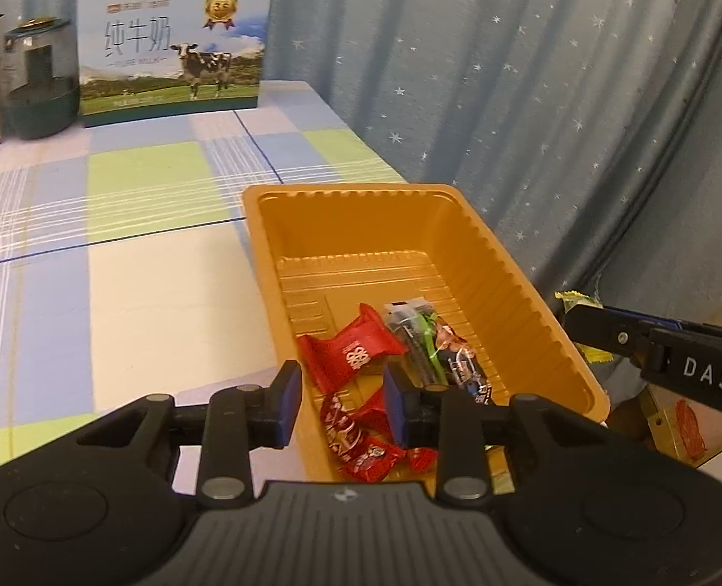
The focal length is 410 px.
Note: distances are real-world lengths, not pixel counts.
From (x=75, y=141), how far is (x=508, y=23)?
0.89 meters

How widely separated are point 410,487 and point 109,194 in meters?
0.45

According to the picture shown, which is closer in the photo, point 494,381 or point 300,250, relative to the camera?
point 494,381

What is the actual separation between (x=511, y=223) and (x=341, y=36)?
71.4 centimetres

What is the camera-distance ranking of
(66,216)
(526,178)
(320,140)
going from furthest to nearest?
(526,178), (320,140), (66,216)

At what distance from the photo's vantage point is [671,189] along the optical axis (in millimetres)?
909

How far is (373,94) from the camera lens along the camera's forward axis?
32.32 inches

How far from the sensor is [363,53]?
0.74 metres

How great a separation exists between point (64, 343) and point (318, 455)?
8.75 inches

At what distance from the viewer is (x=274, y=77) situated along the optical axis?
730 millimetres

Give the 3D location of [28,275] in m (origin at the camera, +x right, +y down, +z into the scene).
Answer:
(-0.302, -0.011, 0.289)

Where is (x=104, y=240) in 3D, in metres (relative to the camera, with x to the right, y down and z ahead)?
(-0.245, -0.047, 0.341)

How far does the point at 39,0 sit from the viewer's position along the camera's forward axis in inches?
18.56

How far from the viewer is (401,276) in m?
0.40

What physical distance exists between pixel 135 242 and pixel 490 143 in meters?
0.94

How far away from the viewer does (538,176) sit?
1.02m

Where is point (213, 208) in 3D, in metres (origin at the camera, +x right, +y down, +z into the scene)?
(-0.153, -0.087, 0.407)

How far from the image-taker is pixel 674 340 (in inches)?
5.03

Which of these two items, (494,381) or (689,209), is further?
(689,209)

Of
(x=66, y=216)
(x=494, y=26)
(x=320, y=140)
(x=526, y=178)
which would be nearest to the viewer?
(x=66, y=216)

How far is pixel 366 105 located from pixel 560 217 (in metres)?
0.63

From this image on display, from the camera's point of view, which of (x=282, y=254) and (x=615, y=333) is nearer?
(x=615, y=333)

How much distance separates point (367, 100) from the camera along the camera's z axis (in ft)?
2.71
